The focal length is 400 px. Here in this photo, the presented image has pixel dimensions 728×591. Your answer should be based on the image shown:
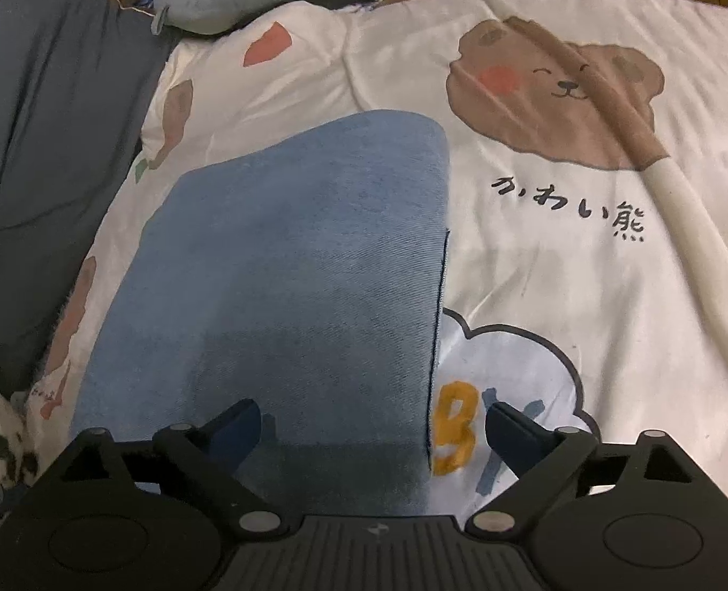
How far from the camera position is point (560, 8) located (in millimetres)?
294

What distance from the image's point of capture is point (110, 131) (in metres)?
0.515

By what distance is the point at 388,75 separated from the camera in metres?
0.350

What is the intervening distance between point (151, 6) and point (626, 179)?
0.739 meters

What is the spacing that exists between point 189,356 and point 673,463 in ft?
0.711

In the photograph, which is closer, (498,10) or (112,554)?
(112,554)

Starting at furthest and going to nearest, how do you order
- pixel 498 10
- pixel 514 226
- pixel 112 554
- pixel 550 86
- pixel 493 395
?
pixel 498 10 → pixel 550 86 → pixel 514 226 → pixel 493 395 → pixel 112 554

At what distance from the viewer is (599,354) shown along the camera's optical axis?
172 millimetres

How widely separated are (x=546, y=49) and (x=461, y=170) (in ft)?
0.507

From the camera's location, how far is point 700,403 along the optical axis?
134 mm

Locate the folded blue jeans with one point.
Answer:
(288, 282)

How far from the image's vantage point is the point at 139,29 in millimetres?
477

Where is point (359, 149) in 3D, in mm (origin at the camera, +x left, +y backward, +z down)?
(3, -225, -85)

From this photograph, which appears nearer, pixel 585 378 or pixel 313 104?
pixel 585 378

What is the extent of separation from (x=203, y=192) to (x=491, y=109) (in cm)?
21.7

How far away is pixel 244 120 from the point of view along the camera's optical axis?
0.429 metres

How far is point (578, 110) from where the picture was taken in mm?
235

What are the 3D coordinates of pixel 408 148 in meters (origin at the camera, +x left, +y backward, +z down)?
(-0.024, -0.217, -0.083)
